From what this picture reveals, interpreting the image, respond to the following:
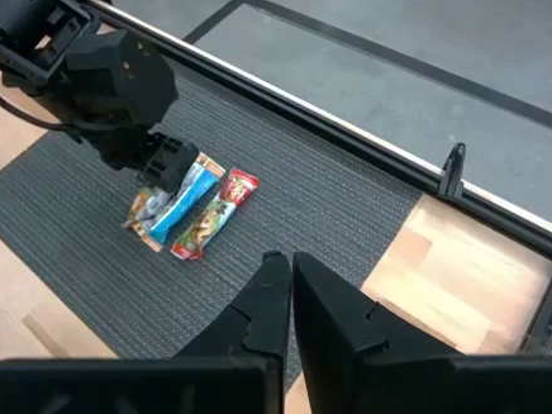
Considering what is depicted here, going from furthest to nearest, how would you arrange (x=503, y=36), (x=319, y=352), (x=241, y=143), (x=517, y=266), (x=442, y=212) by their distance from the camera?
1. (x=503, y=36)
2. (x=241, y=143)
3. (x=442, y=212)
4. (x=517, y=266)
5. (x=319, y=352)

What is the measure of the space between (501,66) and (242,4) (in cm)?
126.0

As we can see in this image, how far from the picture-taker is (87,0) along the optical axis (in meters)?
0.72

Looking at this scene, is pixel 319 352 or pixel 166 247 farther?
pixel 166 247

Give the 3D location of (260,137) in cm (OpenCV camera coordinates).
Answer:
(-2.2, -9.4, 55.8)

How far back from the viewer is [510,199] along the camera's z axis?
1450 mm

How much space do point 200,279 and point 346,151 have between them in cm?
24.5

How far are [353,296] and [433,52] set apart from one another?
79.73 inches

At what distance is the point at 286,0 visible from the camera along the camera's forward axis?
2.10 metres

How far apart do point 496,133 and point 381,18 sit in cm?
81.3

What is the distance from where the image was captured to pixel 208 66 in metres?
0.62

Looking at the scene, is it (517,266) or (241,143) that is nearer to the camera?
(517,266)

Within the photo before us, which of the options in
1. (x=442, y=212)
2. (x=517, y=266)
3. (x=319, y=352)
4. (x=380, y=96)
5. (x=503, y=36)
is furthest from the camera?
(x=503, y=36)

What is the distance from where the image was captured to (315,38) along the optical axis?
1933 millimetres

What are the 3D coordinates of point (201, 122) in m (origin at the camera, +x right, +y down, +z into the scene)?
(-0.105, -0.120, 0.577)

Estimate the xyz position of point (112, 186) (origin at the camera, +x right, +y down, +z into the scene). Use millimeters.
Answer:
(-215, -27, 530)

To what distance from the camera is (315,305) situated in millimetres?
77

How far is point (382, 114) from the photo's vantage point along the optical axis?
66.04 inches

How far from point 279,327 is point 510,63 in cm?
209.2

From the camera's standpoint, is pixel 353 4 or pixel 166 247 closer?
pixel 166 247

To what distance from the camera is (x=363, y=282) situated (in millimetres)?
450

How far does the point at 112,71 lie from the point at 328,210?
0.947 ft

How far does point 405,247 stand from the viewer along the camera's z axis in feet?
1.53
